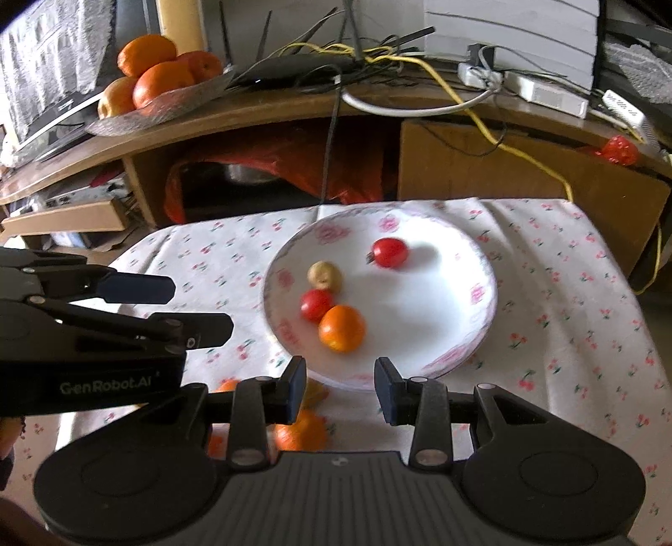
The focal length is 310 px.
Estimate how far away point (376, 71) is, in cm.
33.5
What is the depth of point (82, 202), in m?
0.39
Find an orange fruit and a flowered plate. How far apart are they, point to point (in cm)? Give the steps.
Orange fruit: at (341, 328), depth: about 20.5 cm
Flowered plate: at (474, 294), depth: about 22.4 cm
Difference across the image: about 10.4 cm
Depth difference = 22.4 - 20.5 = 1.9 cm
Straight-line distance = sqrt(difference across the image^2 + depth difference^2) = sqrt(10.4^2 + 1.9^2) = 10.6 cm
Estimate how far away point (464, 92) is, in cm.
32.6
